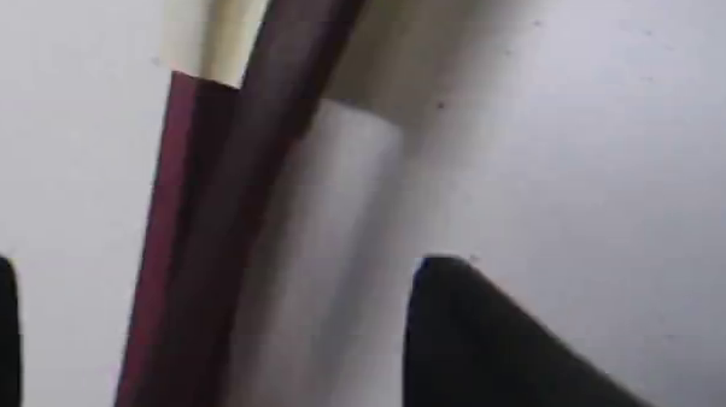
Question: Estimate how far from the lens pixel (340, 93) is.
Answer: Roughly 8 inches from the viewpoint.

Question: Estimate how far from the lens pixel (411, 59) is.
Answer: Roughly 7 inches from the viewpoint.

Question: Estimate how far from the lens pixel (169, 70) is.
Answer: Roughly 9 inches from the viewpoint.

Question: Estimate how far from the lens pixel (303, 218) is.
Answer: Roughly 8 inches from the viewpoint.

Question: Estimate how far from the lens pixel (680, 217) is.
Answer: Roughly 6 inches from the viewpoint.

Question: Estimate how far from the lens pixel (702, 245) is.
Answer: Roughly 6 inches from the viewpoint.

